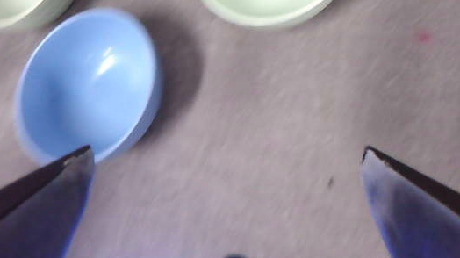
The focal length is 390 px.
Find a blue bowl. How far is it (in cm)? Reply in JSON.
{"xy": [89, 85], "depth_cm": 40.1}
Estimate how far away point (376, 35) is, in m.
0.327
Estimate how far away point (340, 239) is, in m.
0.292
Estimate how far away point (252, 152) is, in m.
0.332
